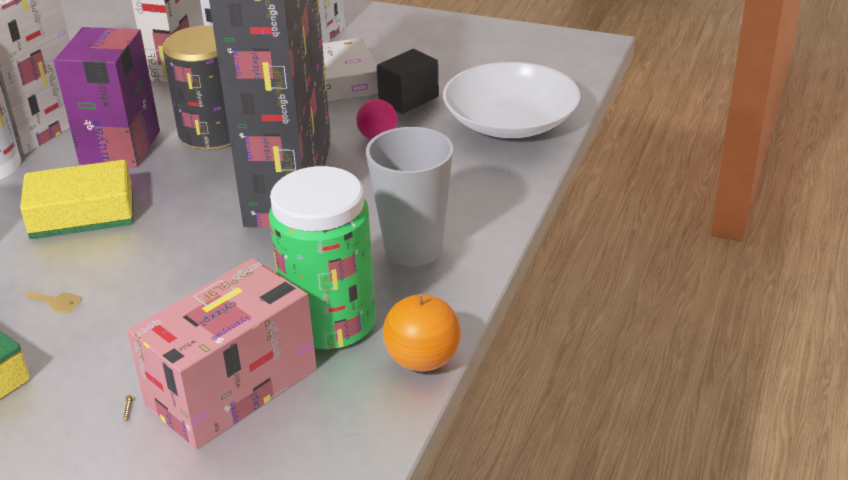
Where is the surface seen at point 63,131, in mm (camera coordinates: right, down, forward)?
(-389, -117, 1234)

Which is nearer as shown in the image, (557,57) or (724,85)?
(557,57)

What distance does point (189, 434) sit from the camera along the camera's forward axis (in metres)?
0.848

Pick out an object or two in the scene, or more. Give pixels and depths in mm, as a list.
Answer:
- sponge (77, 199): 1063 mm
- can (196, 88): 1149 mm

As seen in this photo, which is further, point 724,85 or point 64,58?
point 724,85

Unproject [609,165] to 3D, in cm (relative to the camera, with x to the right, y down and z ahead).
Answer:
(37.3, -15.0, 230.3)

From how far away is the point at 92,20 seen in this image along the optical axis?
4.787 feet

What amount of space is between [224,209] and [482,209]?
249 mm

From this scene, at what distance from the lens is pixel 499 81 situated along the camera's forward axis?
4.147 feet

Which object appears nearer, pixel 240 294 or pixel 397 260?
pixel 240 294

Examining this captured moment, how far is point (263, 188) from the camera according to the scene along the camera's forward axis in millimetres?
1053

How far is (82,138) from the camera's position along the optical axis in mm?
1159

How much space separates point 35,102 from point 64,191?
164 mm

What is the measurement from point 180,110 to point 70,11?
40.7cm

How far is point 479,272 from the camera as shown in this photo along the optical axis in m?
1.015

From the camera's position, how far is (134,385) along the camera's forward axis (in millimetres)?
911

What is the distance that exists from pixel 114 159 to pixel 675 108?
5.184 feet

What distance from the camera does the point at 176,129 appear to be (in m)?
1.232
